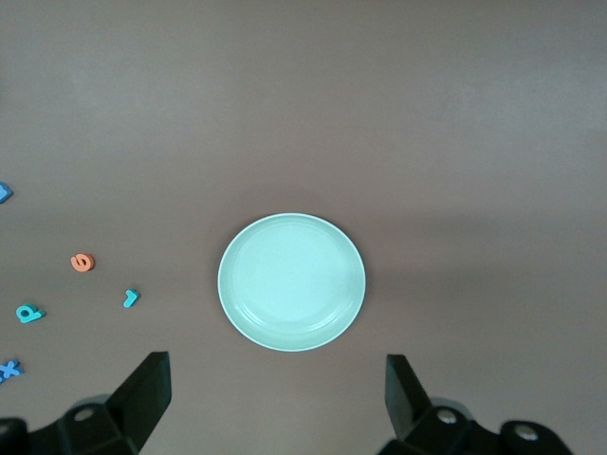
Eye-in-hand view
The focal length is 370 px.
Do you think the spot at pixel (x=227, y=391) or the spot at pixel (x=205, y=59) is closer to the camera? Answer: the spot at pixel (x=205, y=59)
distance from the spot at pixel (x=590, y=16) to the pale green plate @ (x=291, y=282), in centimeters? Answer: approx. 50.3 cm
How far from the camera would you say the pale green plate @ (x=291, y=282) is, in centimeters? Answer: approx. 51.5 cm
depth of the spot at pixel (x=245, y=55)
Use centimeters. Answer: approx. 45.3 cm
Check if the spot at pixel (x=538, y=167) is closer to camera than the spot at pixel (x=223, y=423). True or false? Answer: true
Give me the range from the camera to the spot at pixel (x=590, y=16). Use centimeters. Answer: approx. 44.9 cm
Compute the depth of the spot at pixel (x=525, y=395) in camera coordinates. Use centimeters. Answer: approx. 56.1 cm
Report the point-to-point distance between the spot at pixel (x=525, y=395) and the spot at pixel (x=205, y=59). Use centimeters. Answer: approx. 66.9 cm
